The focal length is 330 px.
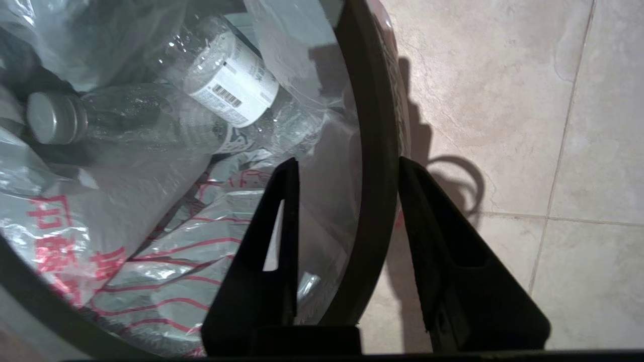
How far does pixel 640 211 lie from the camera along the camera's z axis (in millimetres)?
364

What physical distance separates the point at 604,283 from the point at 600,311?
41 mm

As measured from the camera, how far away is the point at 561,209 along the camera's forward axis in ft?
1.244

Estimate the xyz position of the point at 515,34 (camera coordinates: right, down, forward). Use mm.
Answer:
(207, -158, 340)

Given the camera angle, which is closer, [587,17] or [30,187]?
[30,187]

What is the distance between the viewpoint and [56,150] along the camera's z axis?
0.195 metres

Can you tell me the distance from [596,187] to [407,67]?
258 mm

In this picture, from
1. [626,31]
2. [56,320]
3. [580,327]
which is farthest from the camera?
[580,327]

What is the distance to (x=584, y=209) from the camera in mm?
374

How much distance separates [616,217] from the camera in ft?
1.215

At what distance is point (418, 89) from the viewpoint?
0.377 meters

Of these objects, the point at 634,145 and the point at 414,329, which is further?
the point at 414,329

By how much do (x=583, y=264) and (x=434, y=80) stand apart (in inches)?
11.50

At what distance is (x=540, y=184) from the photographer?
377mm

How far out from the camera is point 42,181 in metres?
0.185

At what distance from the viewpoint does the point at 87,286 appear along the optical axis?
0.187 metres

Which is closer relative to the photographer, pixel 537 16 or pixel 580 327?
pixel 537 16

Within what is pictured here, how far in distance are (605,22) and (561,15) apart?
0.042m

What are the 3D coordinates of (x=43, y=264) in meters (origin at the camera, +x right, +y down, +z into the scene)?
(-0.155, 0.046, 0.180)

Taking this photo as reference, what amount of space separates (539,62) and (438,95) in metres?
0.107

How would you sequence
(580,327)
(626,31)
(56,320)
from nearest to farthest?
(56,320) → (626,31) → (580,327)

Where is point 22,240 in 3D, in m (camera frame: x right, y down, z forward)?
(-0.165, 0.032, 0.178)

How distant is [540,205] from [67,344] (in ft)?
1.484
